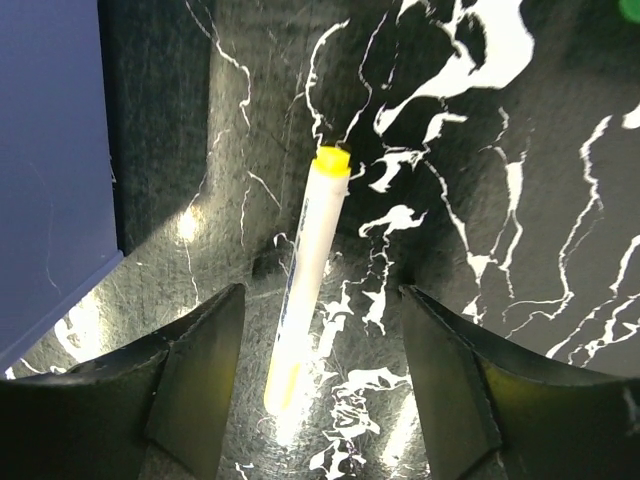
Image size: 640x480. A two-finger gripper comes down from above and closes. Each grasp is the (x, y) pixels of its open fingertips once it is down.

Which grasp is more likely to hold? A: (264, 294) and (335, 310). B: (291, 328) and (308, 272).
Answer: A

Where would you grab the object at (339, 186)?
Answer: [[258, 286], [344, 308]]

